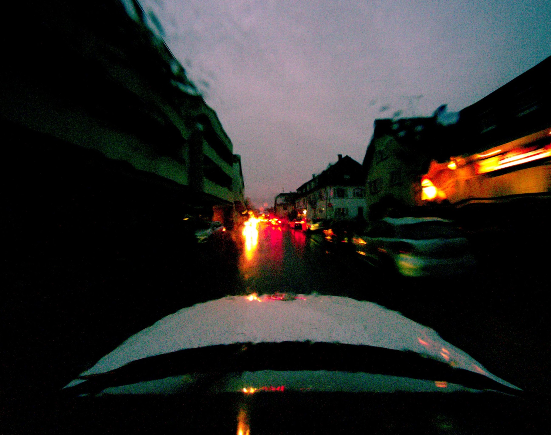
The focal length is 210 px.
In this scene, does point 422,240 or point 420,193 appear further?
point 420,193

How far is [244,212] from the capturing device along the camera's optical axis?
2532 inches

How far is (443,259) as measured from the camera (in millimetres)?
3811

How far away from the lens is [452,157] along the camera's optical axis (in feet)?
31.9

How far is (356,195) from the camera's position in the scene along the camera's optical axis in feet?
125

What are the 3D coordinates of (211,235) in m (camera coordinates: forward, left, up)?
(12.81, 4.20, -1.15)

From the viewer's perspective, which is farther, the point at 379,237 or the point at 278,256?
the point at 278,256

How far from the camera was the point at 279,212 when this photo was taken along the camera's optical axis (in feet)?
229

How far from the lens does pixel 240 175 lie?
3192cm

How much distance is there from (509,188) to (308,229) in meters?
13.5

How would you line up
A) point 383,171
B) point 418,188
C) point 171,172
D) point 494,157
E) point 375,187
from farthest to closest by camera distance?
point 375,187, point 383,171, point 418,188, point 171,172, point 494,157

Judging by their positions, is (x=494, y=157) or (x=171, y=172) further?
(x=171, y=172)

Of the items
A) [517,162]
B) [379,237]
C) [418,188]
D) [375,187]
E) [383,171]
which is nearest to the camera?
[379,237]

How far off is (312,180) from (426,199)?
101 feet

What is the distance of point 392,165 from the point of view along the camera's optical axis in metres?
17.5

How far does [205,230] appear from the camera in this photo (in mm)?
12582

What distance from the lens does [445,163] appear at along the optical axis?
10.1 meters

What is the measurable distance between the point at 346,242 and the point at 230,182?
1943 cm

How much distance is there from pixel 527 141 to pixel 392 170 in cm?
1036

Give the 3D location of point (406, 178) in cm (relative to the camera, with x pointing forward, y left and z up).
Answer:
(1552, -956, 277)

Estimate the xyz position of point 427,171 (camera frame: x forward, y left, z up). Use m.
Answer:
(11.83, -8.51, 2.53)

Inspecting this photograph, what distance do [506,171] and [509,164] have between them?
1.19 ft

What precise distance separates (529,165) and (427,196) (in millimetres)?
4796
